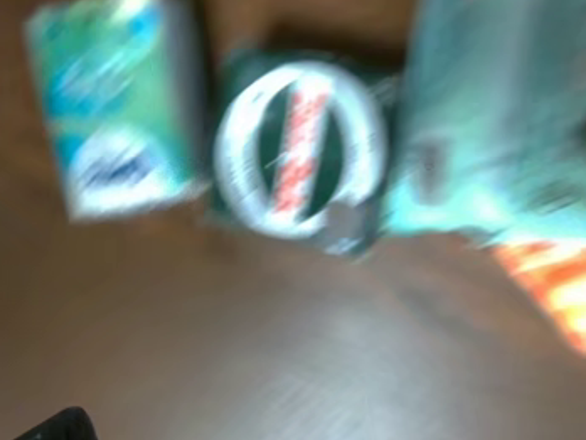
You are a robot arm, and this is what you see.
Distance of point 202,225 from the lens? (Unit: cm) Leave out the unit.
22.9
Distance of point 49,211 from the lens? (Unit: cm) Leave out the unit.
25.0
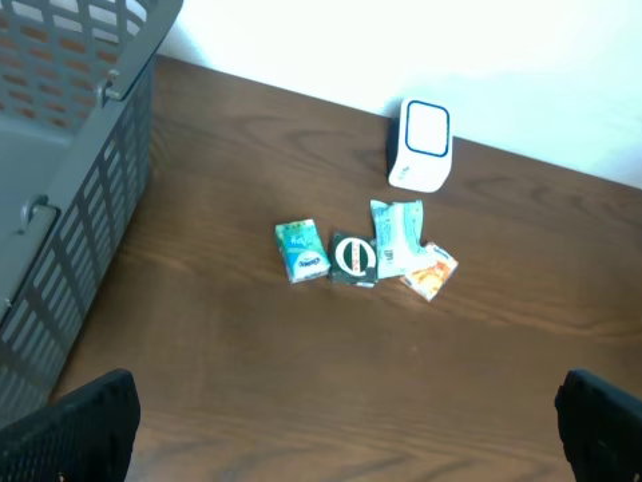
Distance of point 252,431 from the lens? (Unit: cm) Leave out the unit.
46.8
Distance of point 460,99 from the lens? (Unit: cm) Leave out the unit.
70.9
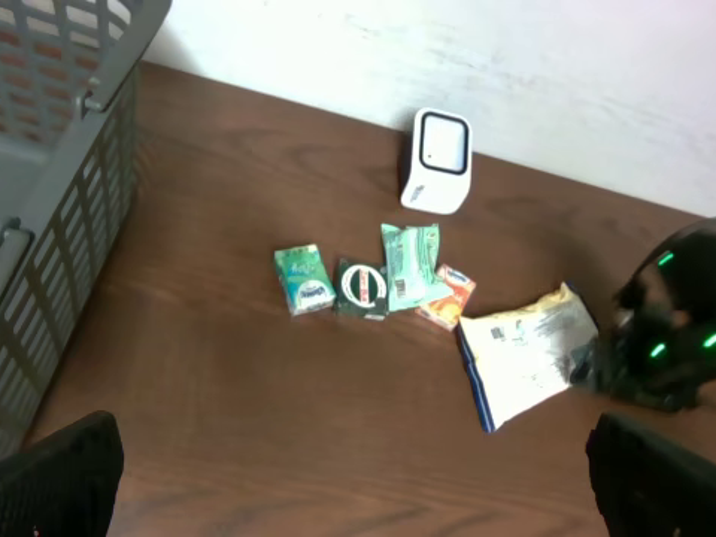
Distance of point 592,221 from the lens? (Unit: cm) Leave out the unit.
79.8
Distance of point 311,121 from the lens? (Unit: cm) Leave out the unit.
70.9
